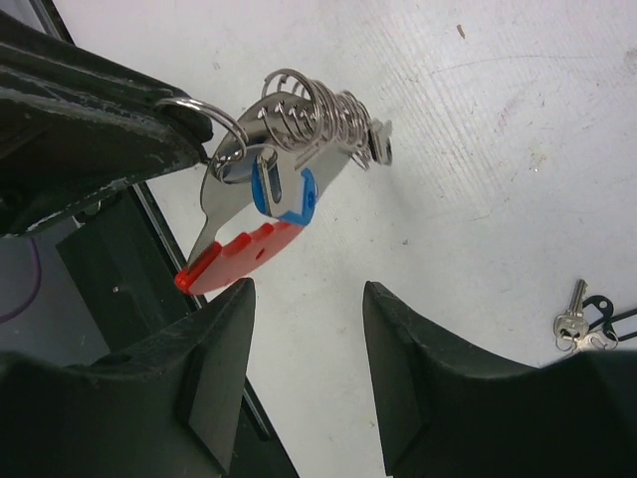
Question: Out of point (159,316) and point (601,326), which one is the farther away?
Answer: Looks like point (159,316).

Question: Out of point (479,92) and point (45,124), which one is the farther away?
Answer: Looks like point (479,92).

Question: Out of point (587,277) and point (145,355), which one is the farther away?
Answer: Looks like point (587,277).

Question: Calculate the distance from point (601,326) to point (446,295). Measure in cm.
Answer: Approximately 12.6 cm.

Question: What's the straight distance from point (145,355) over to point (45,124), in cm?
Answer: My estimate is 5.7 cm.

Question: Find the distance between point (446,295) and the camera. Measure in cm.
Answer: I'd say 36.0 cm.

